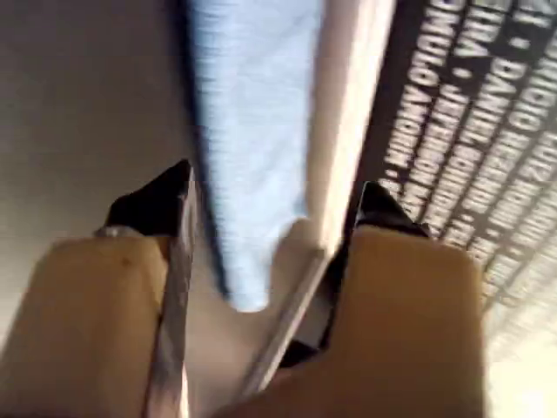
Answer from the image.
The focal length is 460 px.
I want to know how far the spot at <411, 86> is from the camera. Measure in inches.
I'd estimate 23.4 inches.

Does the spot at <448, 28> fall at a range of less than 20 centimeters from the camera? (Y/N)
N

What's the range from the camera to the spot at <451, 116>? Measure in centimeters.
It's roughly 59.7 centimeters from the lens.

